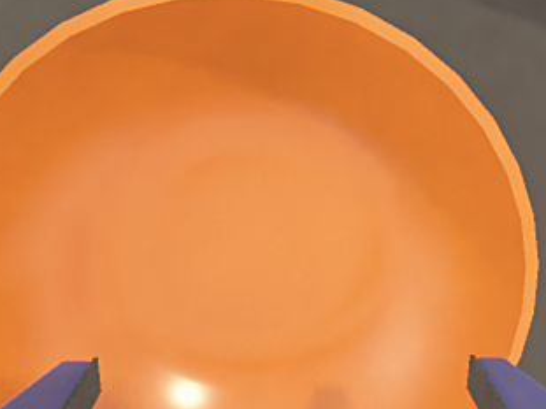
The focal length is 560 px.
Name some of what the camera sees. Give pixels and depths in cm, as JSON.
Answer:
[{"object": "bowl", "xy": [236, 251], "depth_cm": 18.0}]

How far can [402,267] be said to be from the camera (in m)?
0.174

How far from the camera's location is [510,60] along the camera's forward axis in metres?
0.164

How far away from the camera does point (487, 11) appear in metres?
0.160

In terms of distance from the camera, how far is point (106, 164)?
166 millimetres

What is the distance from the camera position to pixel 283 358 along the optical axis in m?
0.190

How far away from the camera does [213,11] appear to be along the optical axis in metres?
0.128

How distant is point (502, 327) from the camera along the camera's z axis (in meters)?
0.148

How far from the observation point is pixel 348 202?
174mm
